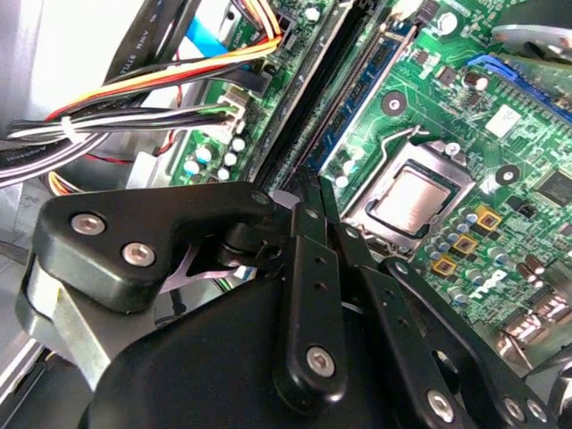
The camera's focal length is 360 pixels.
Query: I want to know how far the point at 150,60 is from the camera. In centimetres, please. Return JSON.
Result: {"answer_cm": 11.8}
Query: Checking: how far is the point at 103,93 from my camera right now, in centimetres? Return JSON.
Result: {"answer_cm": 11.9}
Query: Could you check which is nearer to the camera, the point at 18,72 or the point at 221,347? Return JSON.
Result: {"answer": "point at 221,347"}
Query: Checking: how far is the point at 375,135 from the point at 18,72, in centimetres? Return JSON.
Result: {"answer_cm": 18.8}
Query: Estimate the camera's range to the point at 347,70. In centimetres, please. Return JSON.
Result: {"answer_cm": 16.0}
